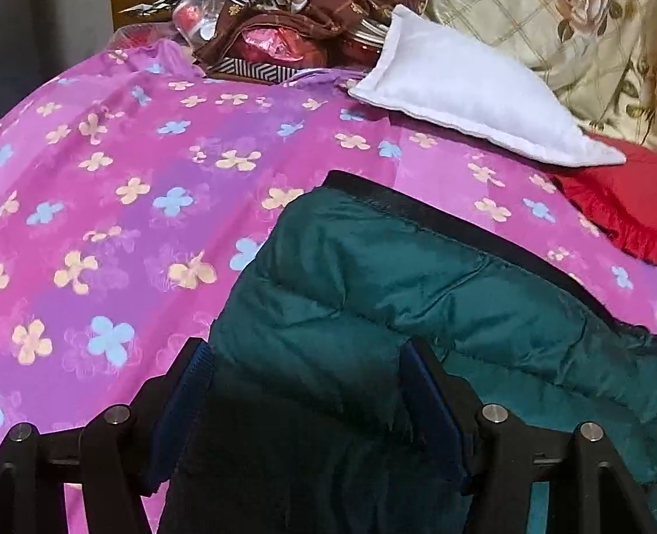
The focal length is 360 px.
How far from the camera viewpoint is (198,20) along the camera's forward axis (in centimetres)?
59.4

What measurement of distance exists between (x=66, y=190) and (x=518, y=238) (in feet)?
1.584

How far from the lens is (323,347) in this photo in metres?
0.120

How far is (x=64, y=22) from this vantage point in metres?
0.879

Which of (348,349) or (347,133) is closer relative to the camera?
(348,349)

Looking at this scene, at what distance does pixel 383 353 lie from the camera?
12.0cm

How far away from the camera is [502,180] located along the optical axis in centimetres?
40.7

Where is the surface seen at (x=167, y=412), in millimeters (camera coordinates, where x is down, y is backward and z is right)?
(35, -73, -37)

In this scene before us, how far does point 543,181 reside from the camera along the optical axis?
427 millimetres

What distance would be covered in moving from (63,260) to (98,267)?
0.041 m

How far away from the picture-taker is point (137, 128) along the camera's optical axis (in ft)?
1.285

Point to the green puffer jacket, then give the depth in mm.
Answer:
[366,302], 127 mm

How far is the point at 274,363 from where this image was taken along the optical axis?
0.392 ft

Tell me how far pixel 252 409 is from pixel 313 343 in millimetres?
31

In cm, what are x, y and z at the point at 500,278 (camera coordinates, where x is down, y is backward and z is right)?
(0.5, -12.9, 6.8)

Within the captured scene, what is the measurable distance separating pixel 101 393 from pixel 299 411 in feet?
0.501

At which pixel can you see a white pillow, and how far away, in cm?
(470, 94), 43.8 cm

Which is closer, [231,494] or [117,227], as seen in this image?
[231,494]

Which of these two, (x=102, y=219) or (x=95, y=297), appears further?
(x=102, y=219)
